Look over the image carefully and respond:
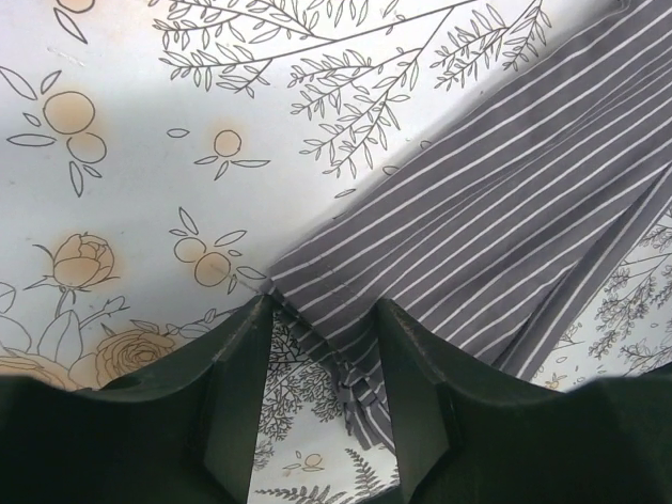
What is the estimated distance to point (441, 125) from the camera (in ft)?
0.488

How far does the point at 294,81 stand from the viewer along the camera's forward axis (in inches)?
5.07

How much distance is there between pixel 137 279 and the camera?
0.134 meters

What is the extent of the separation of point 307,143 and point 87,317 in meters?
0.091

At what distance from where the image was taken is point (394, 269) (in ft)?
0.522

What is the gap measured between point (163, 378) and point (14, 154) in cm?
8.4

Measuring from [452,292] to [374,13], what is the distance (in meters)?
0.105

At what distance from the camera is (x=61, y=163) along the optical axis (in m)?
0.116

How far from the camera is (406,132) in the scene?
14.5 cm

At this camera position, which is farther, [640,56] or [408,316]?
[640,56]

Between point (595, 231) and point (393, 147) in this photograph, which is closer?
point (393, 147)

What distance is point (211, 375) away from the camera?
7.9cm

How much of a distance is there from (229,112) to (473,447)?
11.0 centimetres

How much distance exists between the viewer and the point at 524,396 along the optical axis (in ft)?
0.218

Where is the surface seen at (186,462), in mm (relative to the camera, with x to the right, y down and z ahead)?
(-22, 32, 61)

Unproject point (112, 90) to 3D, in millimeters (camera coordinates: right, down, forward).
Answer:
(-62, -45, 114)

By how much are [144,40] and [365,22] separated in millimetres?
65

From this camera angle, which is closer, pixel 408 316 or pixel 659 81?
pixel 408 316

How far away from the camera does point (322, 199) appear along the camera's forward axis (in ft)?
0.473

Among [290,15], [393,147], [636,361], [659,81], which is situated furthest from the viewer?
[636,361]

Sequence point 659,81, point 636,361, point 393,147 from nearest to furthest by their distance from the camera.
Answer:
point 393,147, point 659,81, point 636,361

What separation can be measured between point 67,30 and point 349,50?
78mm

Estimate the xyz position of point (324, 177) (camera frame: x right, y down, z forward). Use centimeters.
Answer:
(-0.4, -2.5, 14.2)
